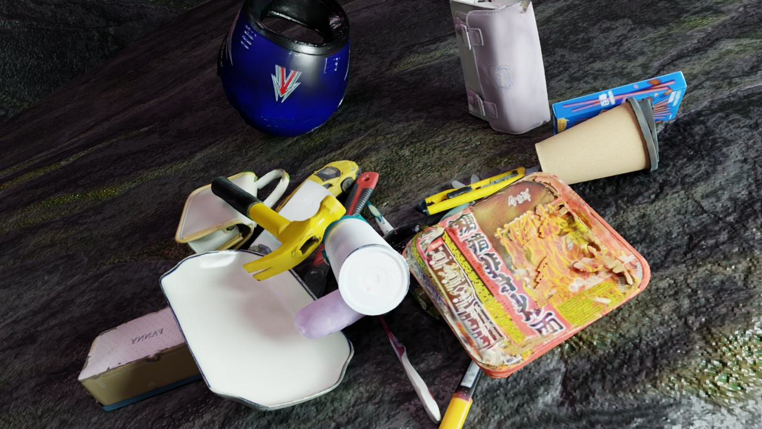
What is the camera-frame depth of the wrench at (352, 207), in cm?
74.7
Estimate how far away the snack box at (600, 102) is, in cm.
72.3
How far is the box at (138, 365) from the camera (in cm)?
66.4
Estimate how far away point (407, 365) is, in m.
0.559
